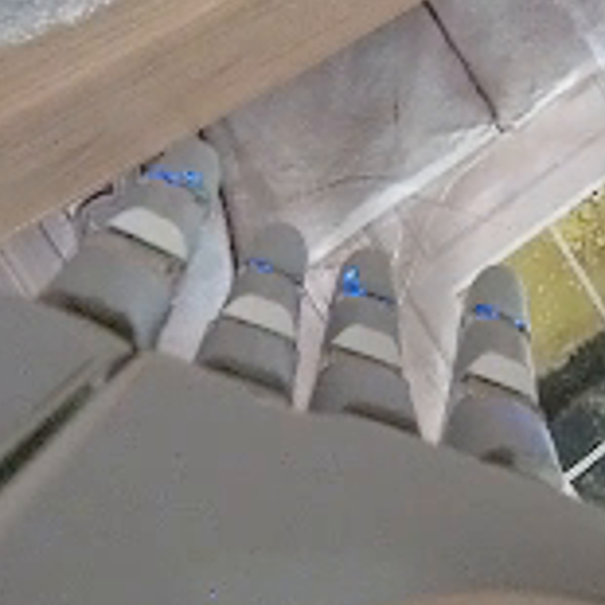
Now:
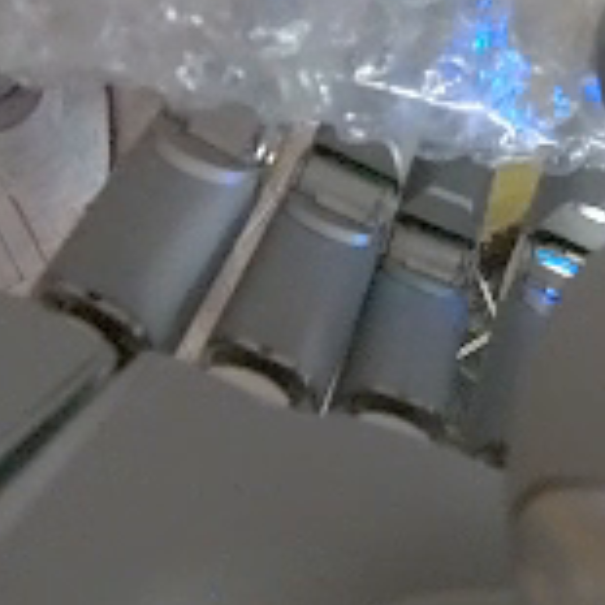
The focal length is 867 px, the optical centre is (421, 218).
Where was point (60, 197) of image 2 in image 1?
[189, 323]
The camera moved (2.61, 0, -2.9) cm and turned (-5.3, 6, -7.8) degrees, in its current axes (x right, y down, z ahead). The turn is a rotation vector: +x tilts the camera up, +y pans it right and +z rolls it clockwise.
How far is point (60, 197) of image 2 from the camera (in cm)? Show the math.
Match in image 1: (189, 323)
Lens distortion: small, but non-square pixels can throw off triangulation
Depth by eye ≈ 52.2 cm
